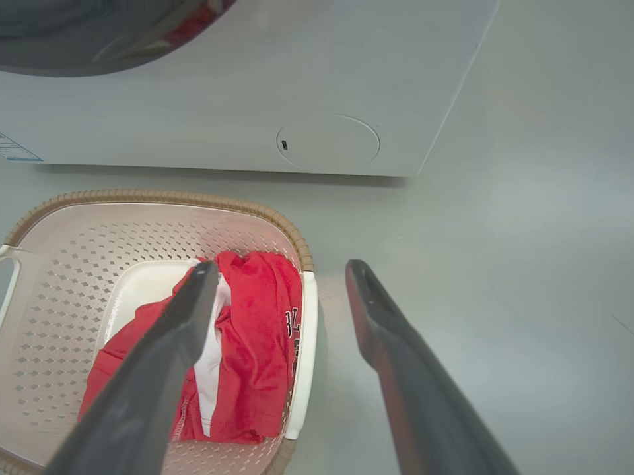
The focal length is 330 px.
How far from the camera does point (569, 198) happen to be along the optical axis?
426 millimetres

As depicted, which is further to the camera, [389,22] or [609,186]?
[609,186]

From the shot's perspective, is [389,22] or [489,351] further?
[489,351]

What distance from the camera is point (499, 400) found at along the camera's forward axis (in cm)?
33.0

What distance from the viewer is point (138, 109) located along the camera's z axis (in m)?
0.348

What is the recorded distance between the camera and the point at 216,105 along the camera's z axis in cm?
33.6

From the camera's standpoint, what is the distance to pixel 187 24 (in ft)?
0.734

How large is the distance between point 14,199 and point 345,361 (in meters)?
0.585

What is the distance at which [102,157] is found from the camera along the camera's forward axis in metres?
0.437

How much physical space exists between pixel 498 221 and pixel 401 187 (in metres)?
0.123

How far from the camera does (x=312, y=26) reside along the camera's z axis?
255 mm

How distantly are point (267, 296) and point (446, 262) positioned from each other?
8.97 inches

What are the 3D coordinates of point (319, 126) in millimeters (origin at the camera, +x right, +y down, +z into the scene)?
(2, -116, 356)

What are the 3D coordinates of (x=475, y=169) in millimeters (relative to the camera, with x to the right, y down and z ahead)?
(206, -88, 453)

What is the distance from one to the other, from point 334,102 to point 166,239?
233 millimetres

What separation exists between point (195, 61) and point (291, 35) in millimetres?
90

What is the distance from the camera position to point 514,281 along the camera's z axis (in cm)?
38.7

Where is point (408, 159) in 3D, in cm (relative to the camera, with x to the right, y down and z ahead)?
(10.4, -8.9, 39.5)

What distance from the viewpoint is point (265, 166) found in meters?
0.428

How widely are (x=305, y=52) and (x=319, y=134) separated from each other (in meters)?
0.100

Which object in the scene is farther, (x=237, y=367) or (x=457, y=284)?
(x=457, y=284)
